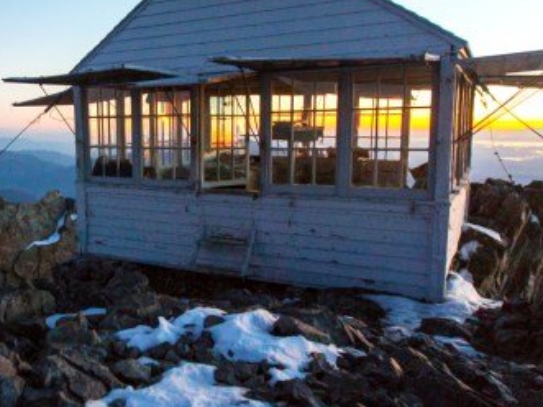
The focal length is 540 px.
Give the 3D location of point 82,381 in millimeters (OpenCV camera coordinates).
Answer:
(-1361, 1278, 3834)

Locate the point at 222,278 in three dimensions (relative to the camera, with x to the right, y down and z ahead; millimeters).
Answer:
(-936, 1384, 10128)

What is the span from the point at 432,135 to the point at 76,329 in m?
5.90

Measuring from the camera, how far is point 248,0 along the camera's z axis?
9.62 meters

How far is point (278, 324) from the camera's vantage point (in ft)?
17.6

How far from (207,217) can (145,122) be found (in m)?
2.22

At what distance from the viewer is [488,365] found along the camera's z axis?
18.7ft

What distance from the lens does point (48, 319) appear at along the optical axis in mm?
5315

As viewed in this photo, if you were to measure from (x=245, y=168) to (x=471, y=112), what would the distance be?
17.3 feet

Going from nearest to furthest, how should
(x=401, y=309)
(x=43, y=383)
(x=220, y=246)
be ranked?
(x=43, y=383), (x=401, y=309), (x=220, y=246)

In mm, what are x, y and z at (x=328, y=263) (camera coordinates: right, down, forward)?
(931, 987, 9163)

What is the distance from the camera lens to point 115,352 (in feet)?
15.0

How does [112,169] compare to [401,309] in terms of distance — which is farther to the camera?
[112,169]

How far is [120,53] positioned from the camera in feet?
35.3

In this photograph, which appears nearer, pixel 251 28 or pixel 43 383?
pixel 43 383

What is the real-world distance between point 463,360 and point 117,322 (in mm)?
3374

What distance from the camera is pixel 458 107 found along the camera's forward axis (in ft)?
33.3

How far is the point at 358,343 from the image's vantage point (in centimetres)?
571

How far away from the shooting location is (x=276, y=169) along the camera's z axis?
9.43 meters

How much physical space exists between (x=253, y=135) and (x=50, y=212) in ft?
61.4

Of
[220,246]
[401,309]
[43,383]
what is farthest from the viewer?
[220,246]

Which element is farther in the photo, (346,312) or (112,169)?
(112,169)

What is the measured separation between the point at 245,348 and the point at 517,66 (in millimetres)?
6359
